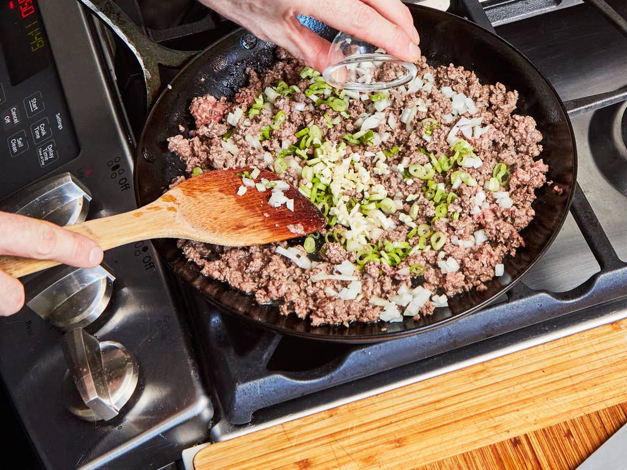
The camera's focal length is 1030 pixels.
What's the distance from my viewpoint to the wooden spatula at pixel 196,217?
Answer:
Somewhere near 65.0 cm.
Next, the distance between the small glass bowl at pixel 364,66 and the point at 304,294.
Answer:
It's about 15.9 cm.
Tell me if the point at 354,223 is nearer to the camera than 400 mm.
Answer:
No.
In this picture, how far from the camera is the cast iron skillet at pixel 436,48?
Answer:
Depth: 74.8 cm.
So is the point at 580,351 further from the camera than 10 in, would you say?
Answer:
Yes.
